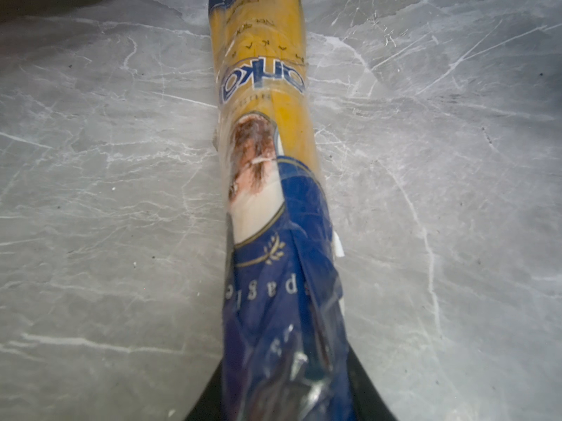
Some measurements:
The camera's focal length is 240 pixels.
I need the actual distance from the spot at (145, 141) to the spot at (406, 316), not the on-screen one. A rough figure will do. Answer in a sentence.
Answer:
The segment joining the spot at (145, 141) and the spot at (406, 316) has a length of 19 centimetres.
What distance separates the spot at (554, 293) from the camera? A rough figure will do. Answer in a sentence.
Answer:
The spot at (554, 293) sits 11 centimetres from the camera.
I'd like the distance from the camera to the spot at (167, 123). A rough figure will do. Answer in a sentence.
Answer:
The range from the camera to the spot at (167, 123) is 17 centimetres.
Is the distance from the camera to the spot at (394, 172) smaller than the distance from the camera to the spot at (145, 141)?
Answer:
yes
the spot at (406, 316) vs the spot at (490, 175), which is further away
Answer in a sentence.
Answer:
In terms of distance to the camera, between the spot at (406, 316) and the spot at (490, 175) the larger belongs to the spot at (490, 175).
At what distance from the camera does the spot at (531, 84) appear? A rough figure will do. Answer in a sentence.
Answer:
The distance from the camera to the spot at (531, 84) is 16 centimetres.
